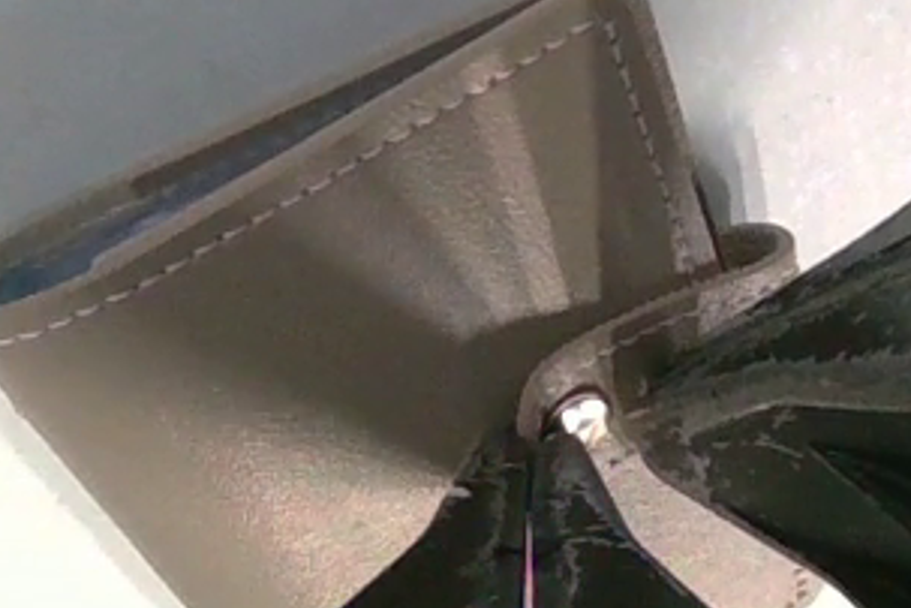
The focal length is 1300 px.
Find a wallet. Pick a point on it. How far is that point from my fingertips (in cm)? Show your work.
Where the fingertips would meet: at (533, 472), depth ≈ 14.9 cm
Wallet: at (329, 296), depth ≈ 13.2 cm
Ahead = object depth - fingertip depth = 13.2 - 14.9 = -1.7 cm
Right of the fingertips ≈ -2.1 cm
Down from the fingertips ≈ -2.0 cm
Total distance = √(ahead² + right² + down²) = √((-1.7)² + (-2.1)² + (-2.0)²) = 3.4 cm
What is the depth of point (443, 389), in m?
0.143
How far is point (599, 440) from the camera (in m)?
0.152
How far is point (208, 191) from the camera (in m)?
0.135
